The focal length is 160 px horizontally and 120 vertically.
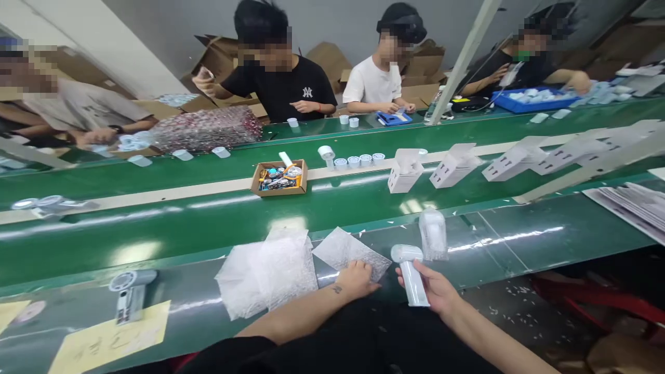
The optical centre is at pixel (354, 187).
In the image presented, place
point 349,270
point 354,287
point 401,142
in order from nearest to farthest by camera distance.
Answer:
point 354,287 < point 349,270 < point 401,142

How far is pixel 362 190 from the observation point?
73.0 cm

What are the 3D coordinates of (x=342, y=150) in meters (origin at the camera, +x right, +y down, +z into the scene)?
(-0.095, -0.371, 1.258)

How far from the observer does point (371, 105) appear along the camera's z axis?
101.8 centimetres

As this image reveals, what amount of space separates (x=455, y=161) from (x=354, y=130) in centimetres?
67.8

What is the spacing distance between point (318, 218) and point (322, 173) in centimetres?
27.4

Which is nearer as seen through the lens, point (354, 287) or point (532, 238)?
point (354, 287)

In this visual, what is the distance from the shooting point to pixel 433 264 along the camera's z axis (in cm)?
50.8

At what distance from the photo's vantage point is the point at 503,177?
0.690 metres

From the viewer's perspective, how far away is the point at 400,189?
2.094 ft

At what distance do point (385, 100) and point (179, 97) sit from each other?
2276mm

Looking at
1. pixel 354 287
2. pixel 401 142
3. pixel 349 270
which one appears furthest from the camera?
pixel 401 142

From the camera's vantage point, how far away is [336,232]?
0.534 m

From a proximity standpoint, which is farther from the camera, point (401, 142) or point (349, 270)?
point (401, 142)

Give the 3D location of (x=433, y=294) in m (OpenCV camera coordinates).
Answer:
(0.162, 0.294, 0.338)

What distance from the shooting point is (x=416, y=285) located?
351 mm

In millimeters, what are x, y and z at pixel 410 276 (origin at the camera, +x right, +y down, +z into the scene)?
(124, 263, 364)

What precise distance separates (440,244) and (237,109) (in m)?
1.307

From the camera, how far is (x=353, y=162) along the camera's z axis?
0.761 metres

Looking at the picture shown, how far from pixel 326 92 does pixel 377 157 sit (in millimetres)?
786

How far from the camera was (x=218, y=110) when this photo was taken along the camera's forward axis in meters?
0.937

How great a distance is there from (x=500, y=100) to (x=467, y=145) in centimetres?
99.4
